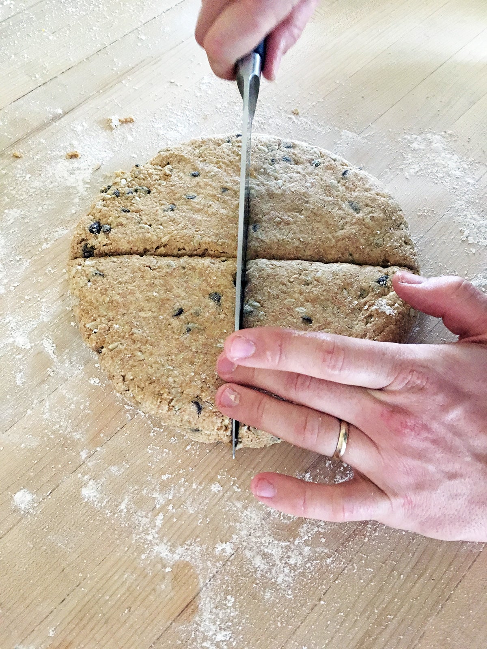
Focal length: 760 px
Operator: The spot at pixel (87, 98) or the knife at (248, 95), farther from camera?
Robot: spot at pixel (87, 98)
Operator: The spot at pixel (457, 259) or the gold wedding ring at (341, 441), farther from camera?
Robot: spot at pixel (457, 259)
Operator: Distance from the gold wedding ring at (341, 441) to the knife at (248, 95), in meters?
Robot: 0.184
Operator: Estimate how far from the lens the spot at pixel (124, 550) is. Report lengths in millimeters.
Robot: 406
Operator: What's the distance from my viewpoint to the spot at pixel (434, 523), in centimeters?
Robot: 37.4
